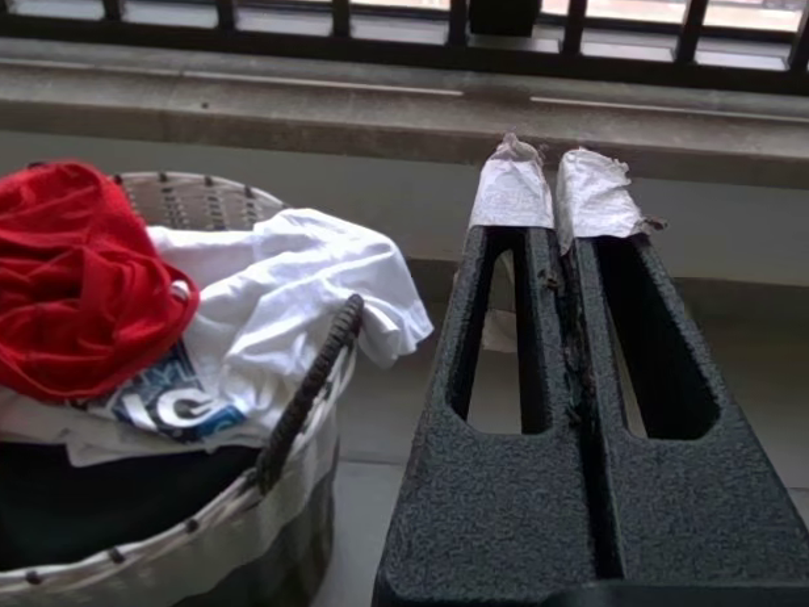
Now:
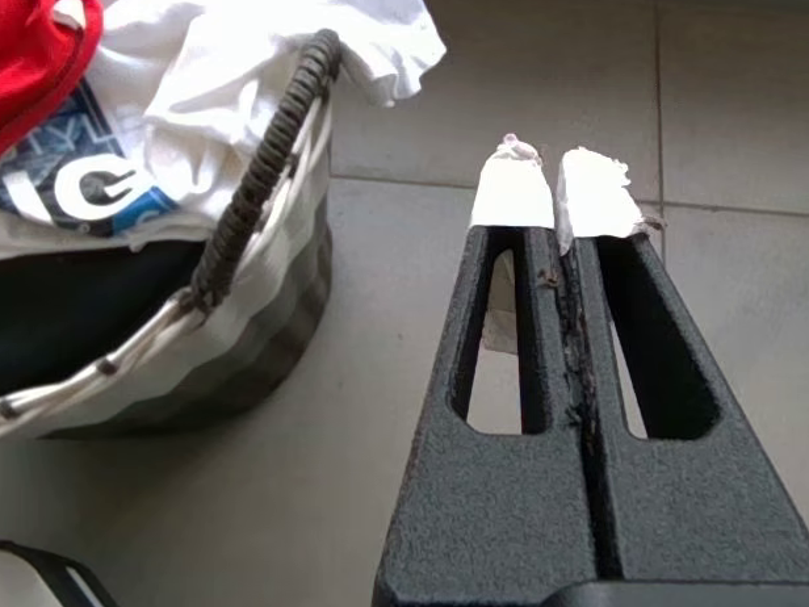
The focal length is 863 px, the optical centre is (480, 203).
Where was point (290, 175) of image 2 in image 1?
[325, 397]
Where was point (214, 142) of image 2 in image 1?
[272, 375]
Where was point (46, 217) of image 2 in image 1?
[152, 424]
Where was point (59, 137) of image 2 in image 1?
[160, 376]
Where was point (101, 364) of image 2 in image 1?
[188, 522]
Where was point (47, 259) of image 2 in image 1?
[144, 460]
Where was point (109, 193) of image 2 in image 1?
[194, 412]
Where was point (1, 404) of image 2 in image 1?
[111, 551]
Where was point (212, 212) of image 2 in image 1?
[268, 424]
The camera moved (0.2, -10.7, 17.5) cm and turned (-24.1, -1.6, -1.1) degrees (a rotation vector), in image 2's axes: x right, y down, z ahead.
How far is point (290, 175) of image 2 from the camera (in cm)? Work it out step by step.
Same point in image 1: (325, 397)
Lens distortion: small
Corrected for the turn = (325, 397) rotated by (24.1, 1.6, 1.1) degrees = (351, 26)
Disparity in y = 26 − 175 = -149 px
Pixels from centre = 26 − 203 = -177 px
Depth = (focal length × move down − pixels from centre × move ahead) / disparity = (863 × (-10.7) − (-177) × 17.5) / (-149) = (-9234.1 − (-3097.5)) / (-149) = -6136.6 / (-149) = 41.2 cm
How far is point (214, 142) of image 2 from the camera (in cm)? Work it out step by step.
Same point in image 1: (272, 375)
Lens distortion: small
Corrected for the turn = (272, 375) rotated by (24.1, 1.6, 1.1) degrees = (297, 3)
Disparity in y = 3 − 142 = -139 px
Pixels from centre = 3 − 203 = -200 px
Depth = (focal length × move down − pixels from centre × move ahead) / disparity = (863 × (-10.7) − (-200) × 17.5) / (-139) = (-9234.1 − (-3500)) / (-139) = -5734.1 / (-139) = 41.3 cm
